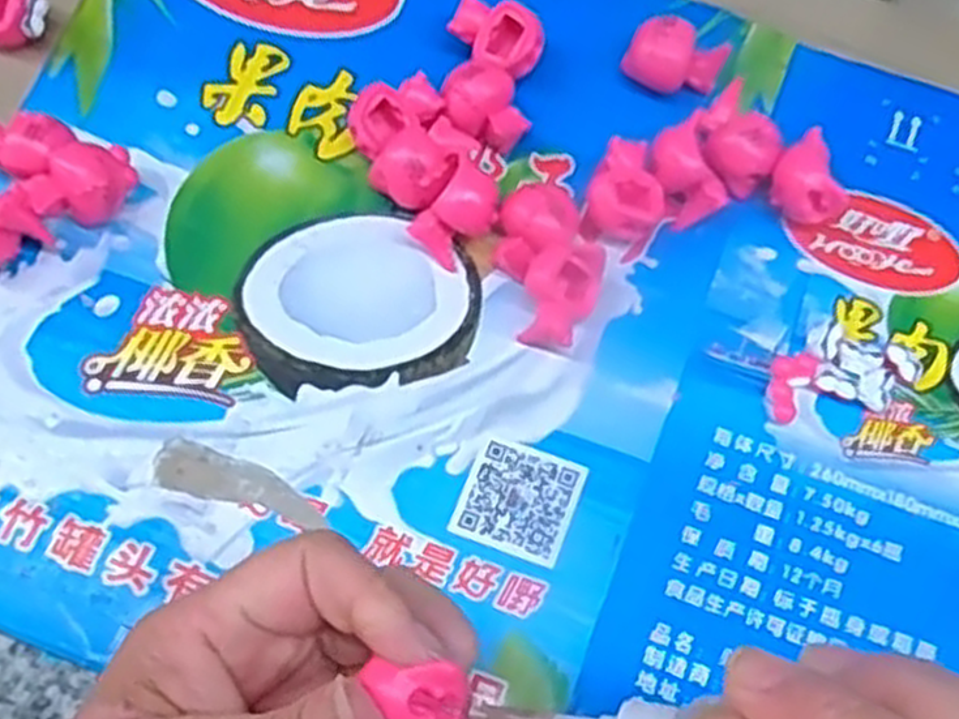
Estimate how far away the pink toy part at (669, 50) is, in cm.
35.6
